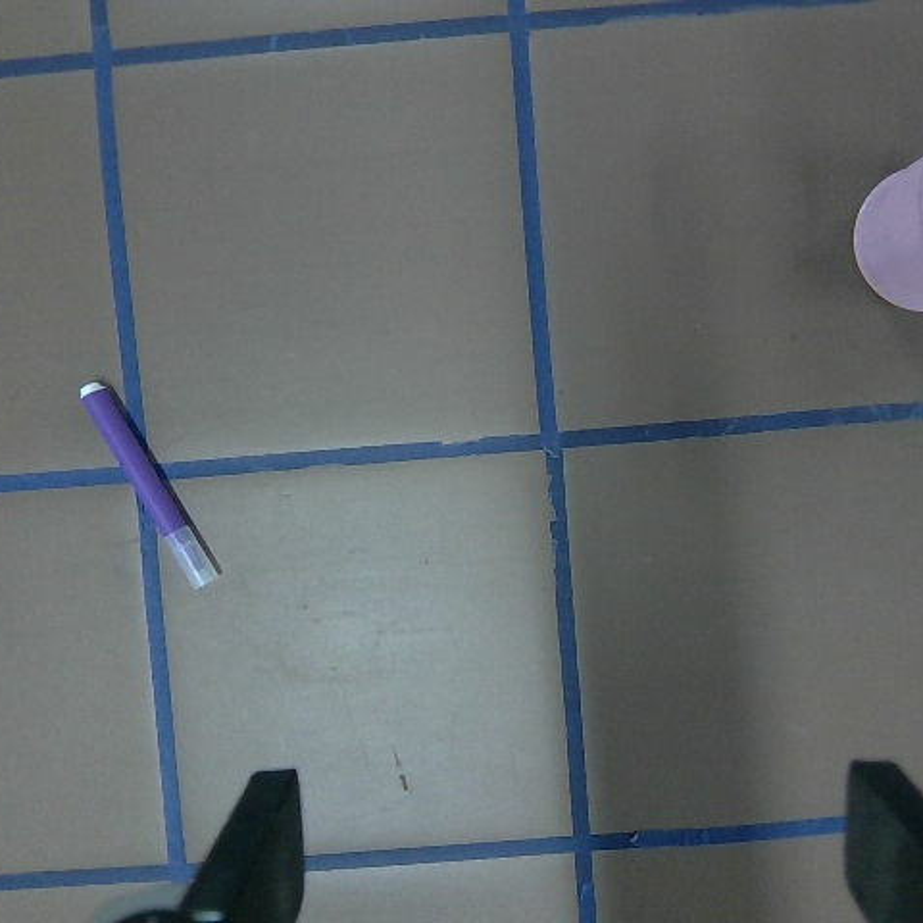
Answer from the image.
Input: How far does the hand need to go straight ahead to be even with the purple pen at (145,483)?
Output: about 36.2 centimetres
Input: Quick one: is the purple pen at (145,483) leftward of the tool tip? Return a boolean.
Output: true
